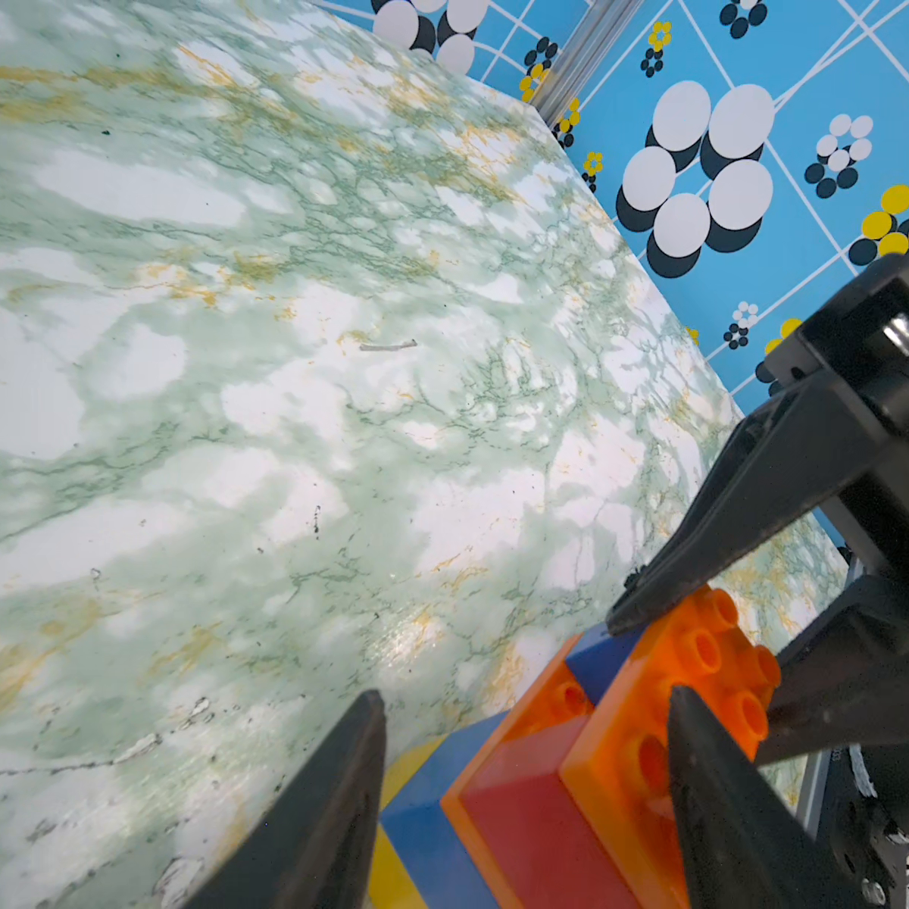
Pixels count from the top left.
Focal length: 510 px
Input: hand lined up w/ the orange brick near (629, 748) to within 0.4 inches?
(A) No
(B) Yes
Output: A
